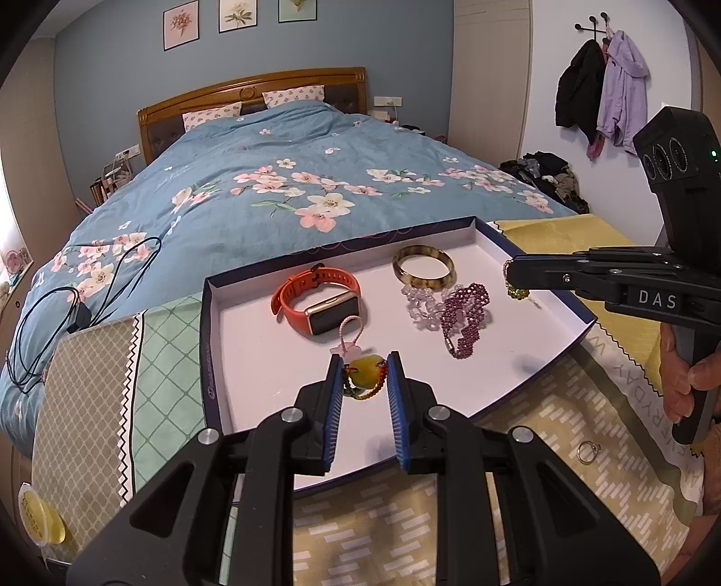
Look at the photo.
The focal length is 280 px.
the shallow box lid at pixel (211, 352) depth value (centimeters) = 18
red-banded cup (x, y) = not in the image
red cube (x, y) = not visible
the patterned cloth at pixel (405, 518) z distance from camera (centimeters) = 11
